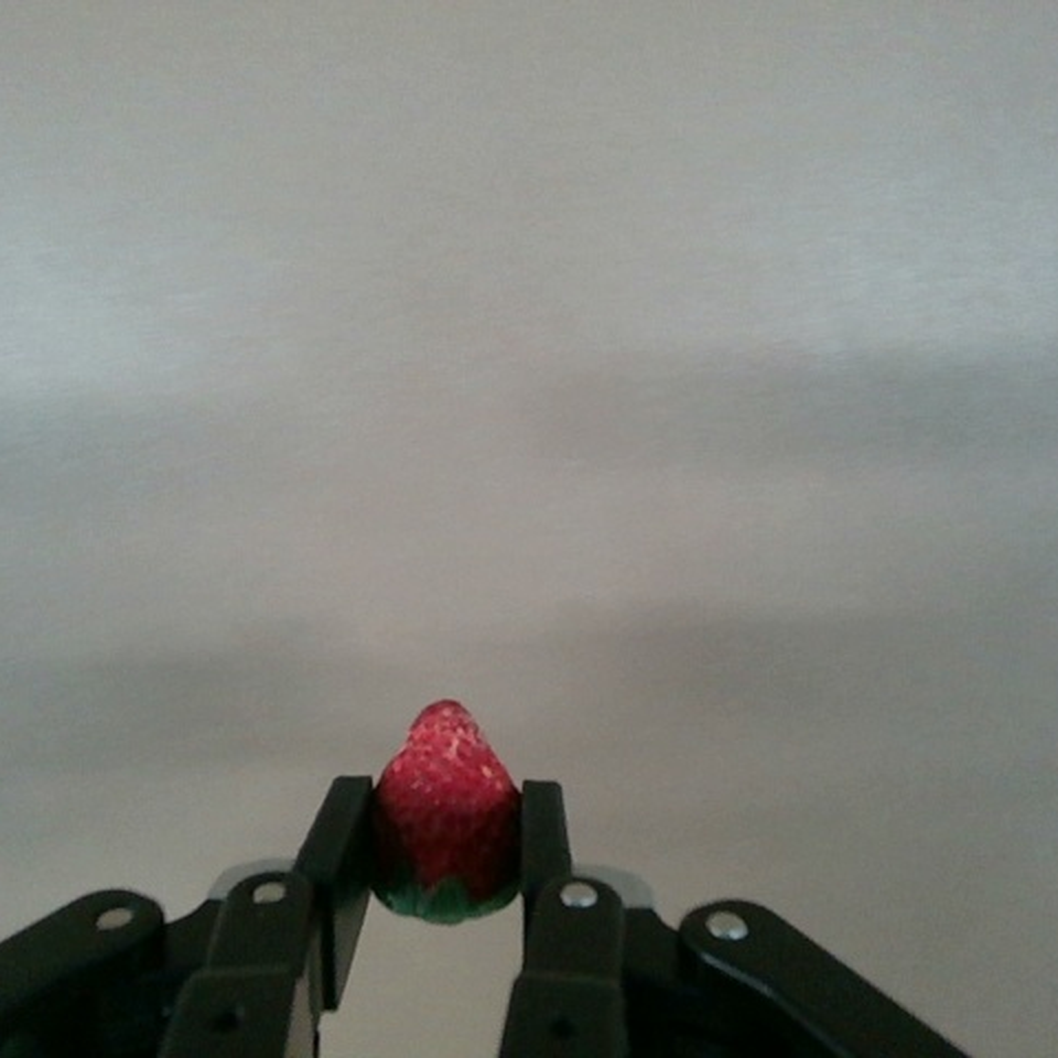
> Looking at the picture, what's the actual width of the strawberry?
2.6 cm.
> The strawberry — real length?
3.8 cm.
